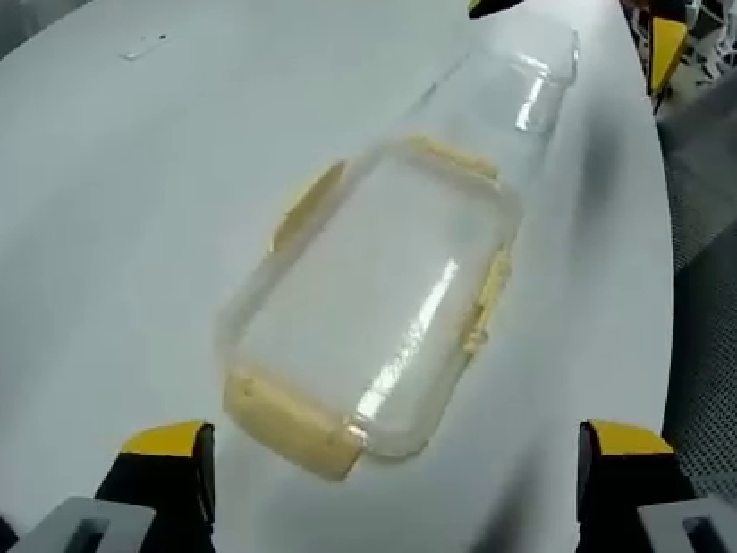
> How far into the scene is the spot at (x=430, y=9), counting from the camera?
The depth of the spot at (x=430, y=9) is 420 mm.
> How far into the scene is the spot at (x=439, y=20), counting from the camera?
The depth of the spot at (x=439, y=20) is 395 mm.
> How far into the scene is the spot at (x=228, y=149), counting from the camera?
The depth of the spot at (x=228, y=149) is 242 mm.
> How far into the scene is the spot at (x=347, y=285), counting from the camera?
The depth of the spot at (x=347, y=285) is 190 mm.
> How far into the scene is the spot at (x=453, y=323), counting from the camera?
The depth of the spot at (x=453, y=323) is 180 mm.
